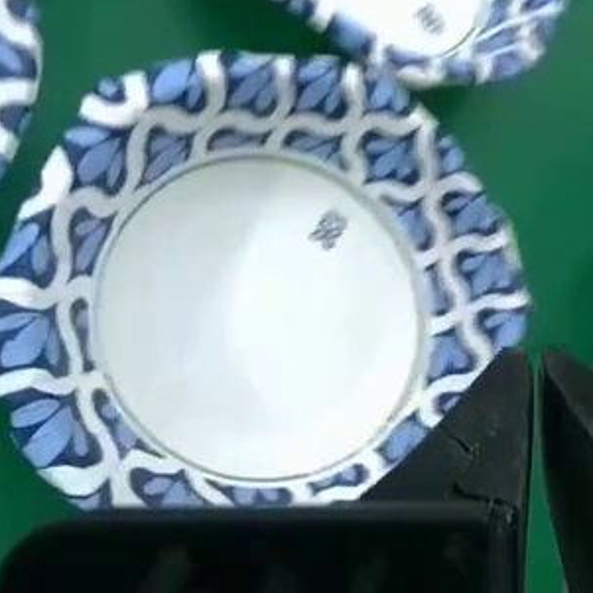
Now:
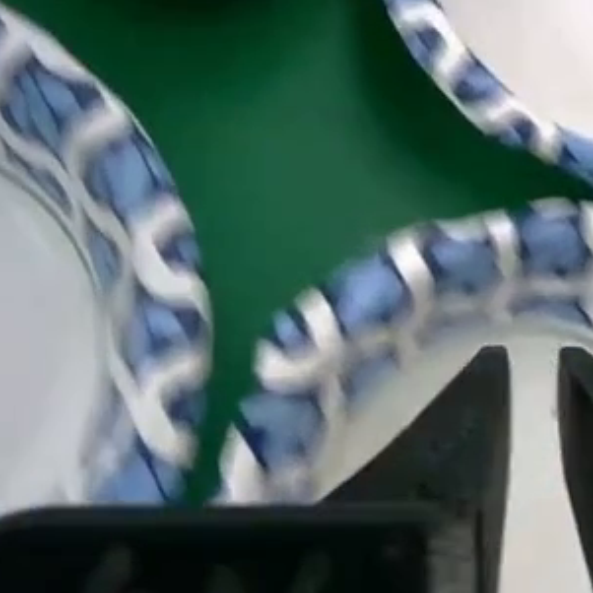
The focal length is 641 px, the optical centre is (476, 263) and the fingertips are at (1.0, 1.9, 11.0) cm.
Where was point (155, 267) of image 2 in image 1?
[2, 16]
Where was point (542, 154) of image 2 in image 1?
[316, 22]
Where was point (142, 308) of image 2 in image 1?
out of view
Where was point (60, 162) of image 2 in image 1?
out of view
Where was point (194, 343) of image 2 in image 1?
[29, 77]
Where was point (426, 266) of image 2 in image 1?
[223, 74]
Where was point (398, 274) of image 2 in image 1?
[201, 73]
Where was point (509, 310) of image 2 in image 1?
[281, 137]
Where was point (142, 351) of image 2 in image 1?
out of view
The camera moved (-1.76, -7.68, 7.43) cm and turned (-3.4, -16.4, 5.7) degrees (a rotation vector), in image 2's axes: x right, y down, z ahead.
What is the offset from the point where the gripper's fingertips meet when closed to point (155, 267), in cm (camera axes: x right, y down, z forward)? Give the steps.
Match in image 1: (2, 16)
Lens distortion: small
Corrected for the turn = (2, 16) rotated by (3.4, 16.4, -5.7) degrees = (215, 46)
Shift in y = 46 - 267 = -221 px
Pixels from centre = 46 - 263 = -217 px
Depth = (focal length * move down - pixels from centre * move ahead) / shift = (641 * (-7.68) - (-217) * 7.43) / (-221) = (-4922.88 - (-1612.31)) / (-221) = -3310.57 / (-221) = 15.0 cm
Right of the camera = (x - centre x) * depth / focal length = (155 - 476) * 15.0 / 641 = -7.5 cm
Down from the camera = (y - centre y) * depth / focal length = (267 - 263) * 15.0 / 641 = 0.1 cm
Offset = (right, down, depth) - fingertips = (-7.5, 0.1, 15.0) - (1.0, 1.9, 11.0) = (-8.5, -1.8, 4.0) cm
Would the fingertips close on that exact spot? no
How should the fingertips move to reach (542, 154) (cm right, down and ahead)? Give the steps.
Match in image 1: (316, 22)
Lens distortion: small
Corrected for the turn = (316, 22) rotated by (3.4, 16.4, -5.7) degrees = (476, -5)
Shift in y = -5 - 154 = -159 px
Pixels from centre = -5 - 263 = -268 px
Depth = (focal length * move down - pixels from centre * move ahead) / shift = (641 * (-7.68) - (-268) * 7.43) / (-159) = (-4922.88 - (-1991.24)) / (-159) = -2931.64 / (-159) = 18.4 cm
Right of the camera = (x - centre x) * depth / focal length = (542 - 476) * 18.4 / 641 = 1.9 cm
Down from the camera = (y - centre y) * depth / focal length = (154 - 263) * 18.4 / 641 = -3.1 cm
Offset = (right, down, depth) - fingertips = (1.9, -3.1, 18.4) - (1.0, 1.9, 11.0) = (0.9, -5.0, 7.4) cm
Would the fingertips close on that exact spot? no
